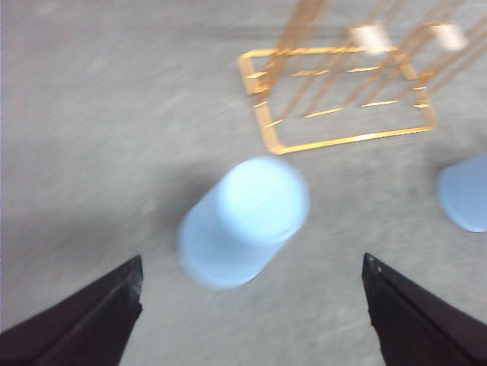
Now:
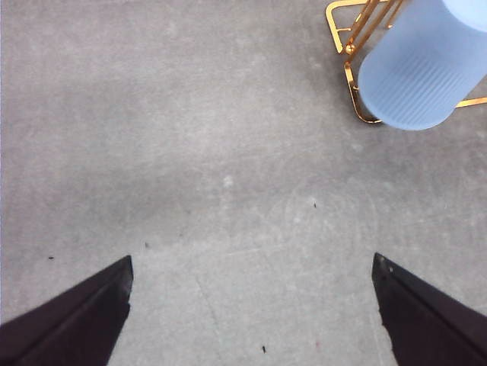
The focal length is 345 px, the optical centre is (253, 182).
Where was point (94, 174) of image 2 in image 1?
[4, 201]
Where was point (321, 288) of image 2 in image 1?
[243, 306]
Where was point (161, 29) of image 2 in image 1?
[84, 66]
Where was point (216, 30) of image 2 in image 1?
[138, 70]
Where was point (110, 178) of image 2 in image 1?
[22, 206]
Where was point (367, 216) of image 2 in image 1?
hidden
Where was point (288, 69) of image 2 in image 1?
[207, 106]
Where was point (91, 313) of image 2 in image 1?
on the gripper
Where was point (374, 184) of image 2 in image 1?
hidden
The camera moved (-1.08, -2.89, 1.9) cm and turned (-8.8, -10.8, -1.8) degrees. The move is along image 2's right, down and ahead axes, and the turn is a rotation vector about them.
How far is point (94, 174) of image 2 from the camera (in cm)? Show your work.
In image 1: (4, 201)
Lens distortion: small
With the camera's turn undone = (4, 201) rotated by (8.8, 10.8, 1.8) degrees = (92, 142)
Shift in y = 142 - 174 = -32 px
Pixels from centre = 142 - 182 = -40 px
Depth = (focal length * move down - pixels from centre * move ahead) / shift = (345 * (-2.89) - (-40) * 1.9) / (-32) = (-997.05 - (-76)) / (-32) = -921.05 / (-32) = 28.8 cm
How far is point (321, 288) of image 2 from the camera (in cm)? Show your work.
In image 1: (243, 306)
Lens distortion: small
With the camera's turn undone = (243, 306) rotated by (8.8, 10.8, 1.8) degrees = (305, 250)
Shift in y = 250 - 288 = -38 px
Pixels from centre = 250 - 182 = 68 px
Depth = (focal length * move down - pixels from centre * move ahead) / shift = (345 * (-2.89) - 68 * 1.9) / (-38) = (-997.05 - 129.2) / (-38) = -1126.25 / (-38) = 29.6 cm
